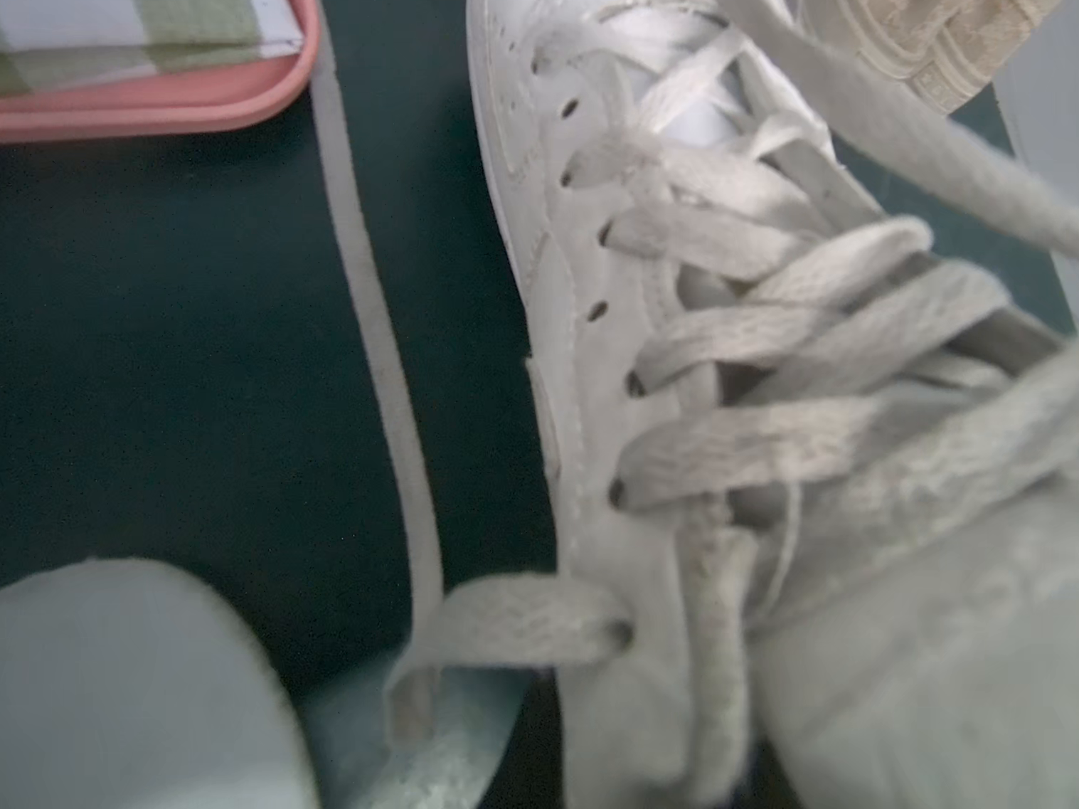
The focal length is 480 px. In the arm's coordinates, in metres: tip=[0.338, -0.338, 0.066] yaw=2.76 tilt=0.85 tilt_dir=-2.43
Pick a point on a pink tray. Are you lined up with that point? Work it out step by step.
Pink tray: at (137, 114)
Spot straight below the gripper: (512, 603)
Offset right in the image ≈ -0.100 m
Offset up in the image ≈ 0.107 m
Image right, in the arm's axes = (cos(yaw), sin(yaw)) = (cos(2.76), sin(2.76)) = (-0.928, 0.372)
Image up, in the arm's axes = (-sin(yaw), cos(yaw)) = (-0.372, -0.928)
Move = offset right × image right + offset up × image up = -0.100 × (-0.928, 0.372) + 0.107 × (-0.372, -0.928) = (0.053, -0.136) m
Goal = tip + move = (0.338, -0.338) + (0.053, -0.136) = (0.391, -0.474) m
Length of the move = √(0.053² + (-0.136)²) = 0.146 m
Lined up (within 0.02 m)? 0.146 ≥ 0.02, so no
